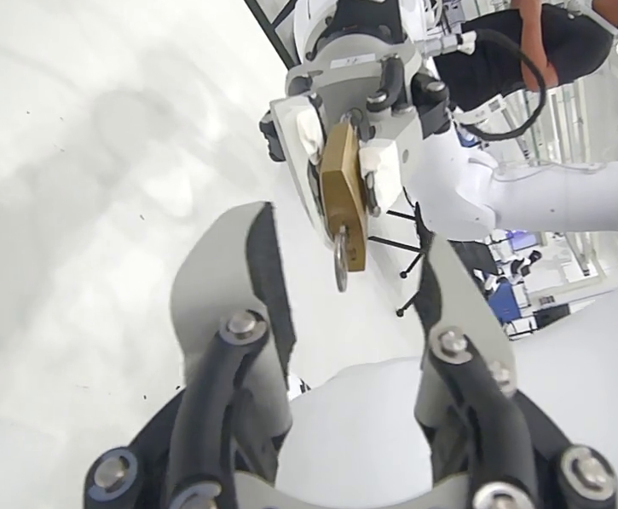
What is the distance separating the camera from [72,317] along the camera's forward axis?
0.241 m

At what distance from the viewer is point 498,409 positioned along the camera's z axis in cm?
7.2

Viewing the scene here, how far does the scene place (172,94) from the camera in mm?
381

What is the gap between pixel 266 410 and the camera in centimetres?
9.2

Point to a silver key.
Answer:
(341, 269)

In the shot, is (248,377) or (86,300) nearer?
(248,377)

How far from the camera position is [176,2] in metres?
0.430

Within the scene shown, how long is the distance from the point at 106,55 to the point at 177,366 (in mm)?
241

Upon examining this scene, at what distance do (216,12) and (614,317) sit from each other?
548 millimetres

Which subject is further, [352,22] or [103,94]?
[103,94]

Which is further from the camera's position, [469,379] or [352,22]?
[352,22]

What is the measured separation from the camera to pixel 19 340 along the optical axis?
0.213 metres

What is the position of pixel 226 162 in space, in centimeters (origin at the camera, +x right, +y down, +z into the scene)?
(-8.4, -9.3, 42.7)

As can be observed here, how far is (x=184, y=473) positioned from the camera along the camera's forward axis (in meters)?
0.067

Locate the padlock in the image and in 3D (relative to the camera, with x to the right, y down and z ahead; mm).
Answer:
(345, 192), at (13, -22, 142)

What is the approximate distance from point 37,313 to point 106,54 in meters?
0.211

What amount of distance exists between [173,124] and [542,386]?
1.293 ft

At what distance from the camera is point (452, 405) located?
0.083m

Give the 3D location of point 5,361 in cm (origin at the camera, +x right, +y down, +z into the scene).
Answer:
(-14.3, 5.0, 20.5)
